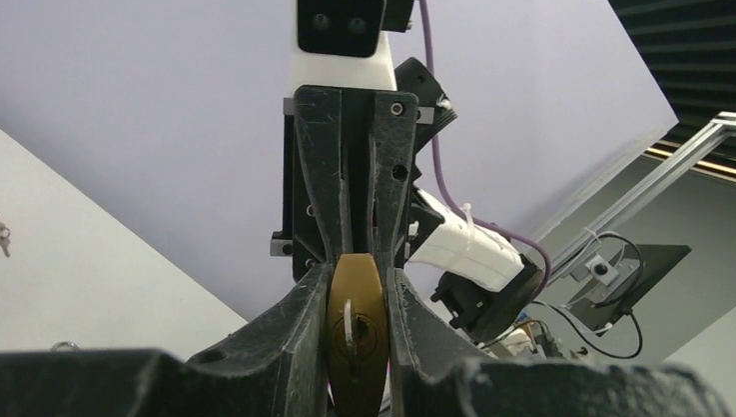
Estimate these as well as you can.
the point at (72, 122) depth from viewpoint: 0.743 m
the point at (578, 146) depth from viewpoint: 0.903 m
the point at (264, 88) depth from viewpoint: 0.758 m
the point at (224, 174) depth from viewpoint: 0.791 m
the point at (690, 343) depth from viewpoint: 2.354 m
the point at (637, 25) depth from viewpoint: 2.719 m
